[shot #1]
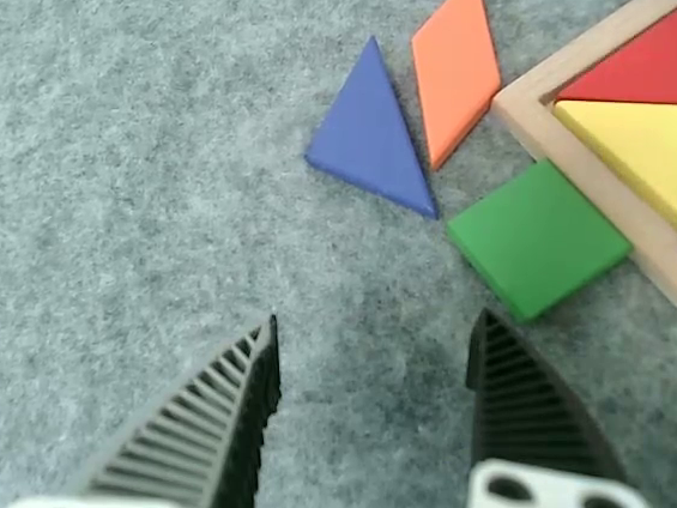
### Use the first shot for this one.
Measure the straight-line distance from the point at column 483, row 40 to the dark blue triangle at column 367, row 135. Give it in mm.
About 49mm, straight-line.

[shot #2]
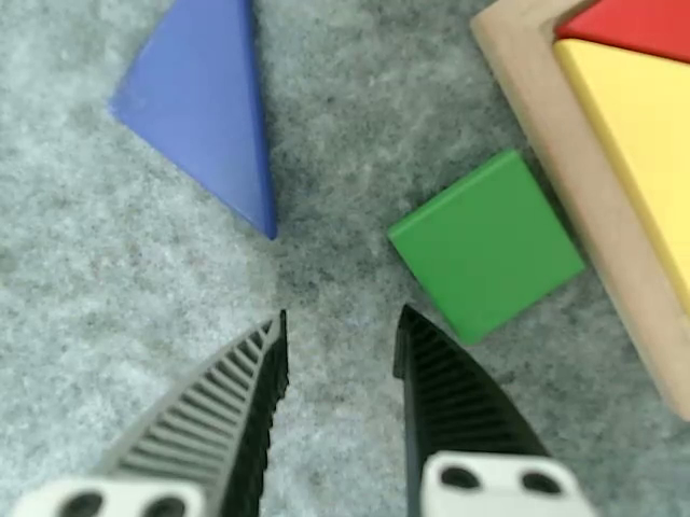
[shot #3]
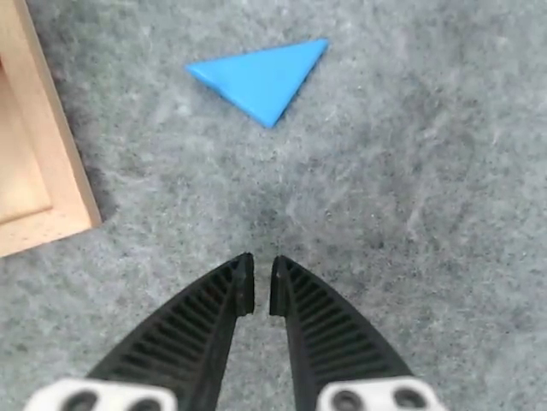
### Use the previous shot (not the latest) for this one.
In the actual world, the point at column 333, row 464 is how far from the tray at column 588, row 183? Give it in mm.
The distance is about 104mm.

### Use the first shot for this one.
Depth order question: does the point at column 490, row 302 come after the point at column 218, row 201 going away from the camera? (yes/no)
no

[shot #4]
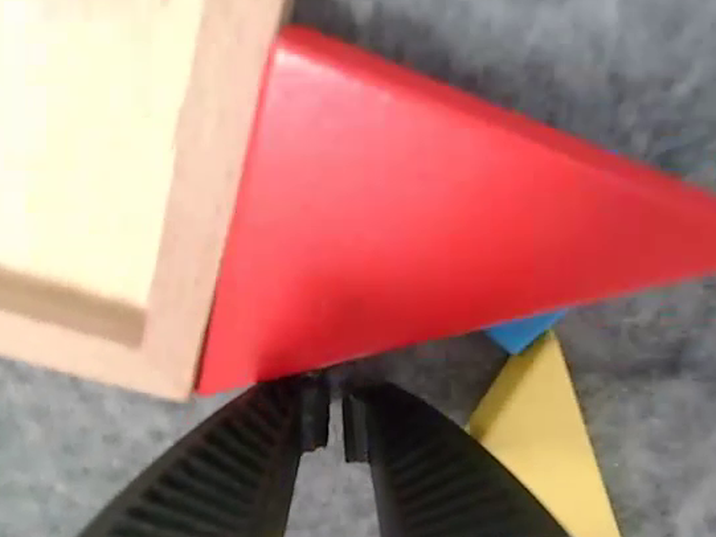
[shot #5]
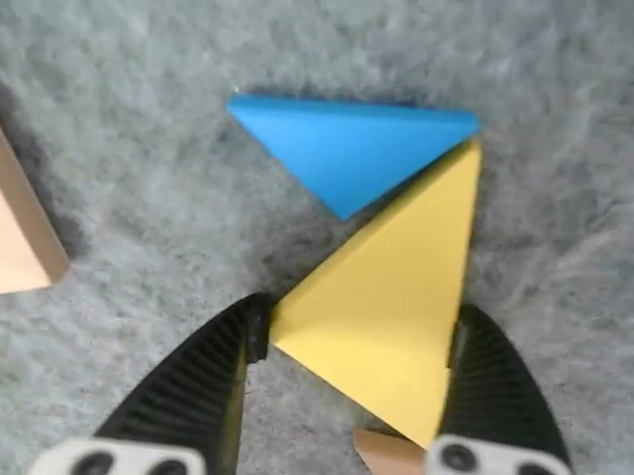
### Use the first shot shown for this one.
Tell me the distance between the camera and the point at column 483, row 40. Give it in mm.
About 175mm.

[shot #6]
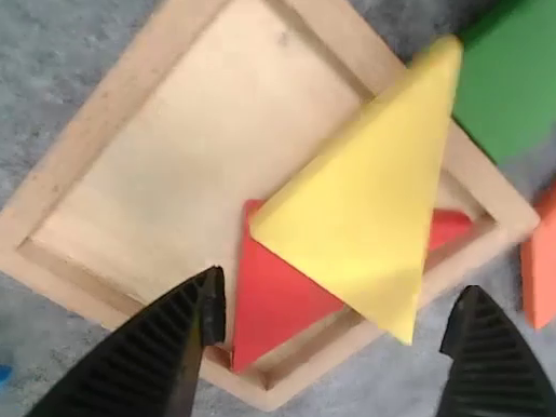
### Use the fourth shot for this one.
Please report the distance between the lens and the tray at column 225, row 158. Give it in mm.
Depth: 87mm.

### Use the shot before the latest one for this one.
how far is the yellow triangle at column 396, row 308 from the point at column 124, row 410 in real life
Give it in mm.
Best guess: 62mm.

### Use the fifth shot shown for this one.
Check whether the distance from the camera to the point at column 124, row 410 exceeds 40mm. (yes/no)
yes

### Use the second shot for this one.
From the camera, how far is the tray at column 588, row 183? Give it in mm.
I'd estimate 116mm.

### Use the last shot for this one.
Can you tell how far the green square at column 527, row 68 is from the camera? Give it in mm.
Roughly 122mm.

